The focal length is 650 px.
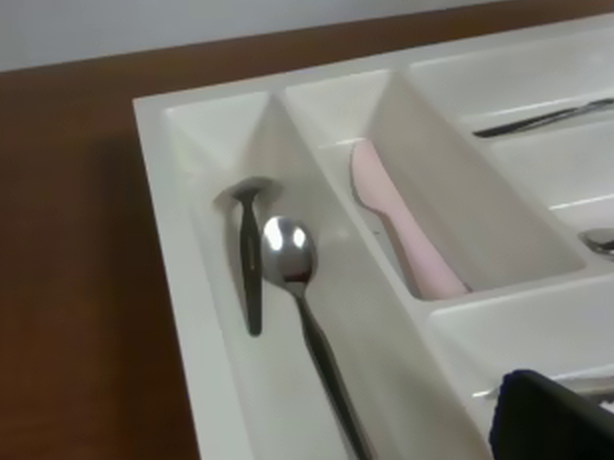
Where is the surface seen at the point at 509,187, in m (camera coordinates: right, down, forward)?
(0.097, -0.022, 0.339)

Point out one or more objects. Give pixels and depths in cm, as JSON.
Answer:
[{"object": "spoons", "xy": [301, 299], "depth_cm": 33.5}]

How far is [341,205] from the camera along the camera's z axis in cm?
32.8

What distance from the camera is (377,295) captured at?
0.962 feet

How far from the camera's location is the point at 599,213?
15.43 inches

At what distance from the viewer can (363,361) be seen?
30.1 cm

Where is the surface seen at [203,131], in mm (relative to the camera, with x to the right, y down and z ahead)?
(-68, -64, 413)

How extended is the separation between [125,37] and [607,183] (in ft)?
1.35

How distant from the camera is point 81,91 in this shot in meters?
0.53

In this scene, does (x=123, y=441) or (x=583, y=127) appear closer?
(x=123, y=441)

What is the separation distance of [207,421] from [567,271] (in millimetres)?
172

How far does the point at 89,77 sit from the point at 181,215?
300 millimetres

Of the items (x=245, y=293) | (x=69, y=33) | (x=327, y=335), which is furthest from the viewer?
(x=69, y=33)

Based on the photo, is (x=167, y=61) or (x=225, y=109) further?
(x=167, y=61)

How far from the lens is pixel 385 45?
58.1cm

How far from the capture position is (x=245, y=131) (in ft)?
1.38

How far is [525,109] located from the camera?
0.47 meters

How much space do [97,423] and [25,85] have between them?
0.37 metres
